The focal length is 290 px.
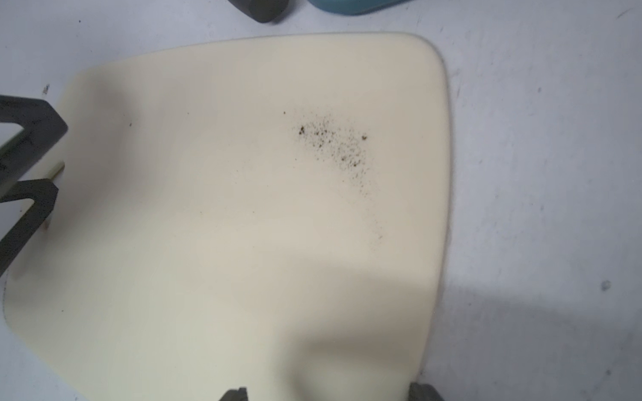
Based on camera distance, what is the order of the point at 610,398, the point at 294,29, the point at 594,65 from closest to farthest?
the point at 610,398, the point at 594,65, the point at 294,29

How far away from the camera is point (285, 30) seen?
0.486 feet

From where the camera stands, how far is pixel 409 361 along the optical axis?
3.82 inches

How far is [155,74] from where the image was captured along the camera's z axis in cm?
17.4

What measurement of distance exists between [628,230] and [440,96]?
0.215 ft

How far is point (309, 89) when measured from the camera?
134 millimetres

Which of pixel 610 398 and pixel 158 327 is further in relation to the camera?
pixel 158 327

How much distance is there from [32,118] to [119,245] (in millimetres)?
69

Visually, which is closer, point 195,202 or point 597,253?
point 597,253

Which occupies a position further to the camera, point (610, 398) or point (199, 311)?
point (199, 311)

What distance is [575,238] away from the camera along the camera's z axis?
93 millimetres

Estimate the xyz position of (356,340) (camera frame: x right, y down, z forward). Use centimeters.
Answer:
(1.2, 4.8, 10.3)

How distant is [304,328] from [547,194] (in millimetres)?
90

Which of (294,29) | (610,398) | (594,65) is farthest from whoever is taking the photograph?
(294,29)

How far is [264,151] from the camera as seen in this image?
0.134 metres

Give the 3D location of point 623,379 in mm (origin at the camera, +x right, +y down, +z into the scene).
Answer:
(80, 45, 82)

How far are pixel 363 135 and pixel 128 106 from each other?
0.154 metres

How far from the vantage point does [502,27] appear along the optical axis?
11.3cm

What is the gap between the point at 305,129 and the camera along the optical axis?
13.0 centimetres

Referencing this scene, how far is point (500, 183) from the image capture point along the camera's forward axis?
10.2 centimetres

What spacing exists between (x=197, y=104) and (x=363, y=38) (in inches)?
3.54

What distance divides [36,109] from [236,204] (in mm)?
101

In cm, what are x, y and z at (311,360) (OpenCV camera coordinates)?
(-0.4, 5.7, 10.6)
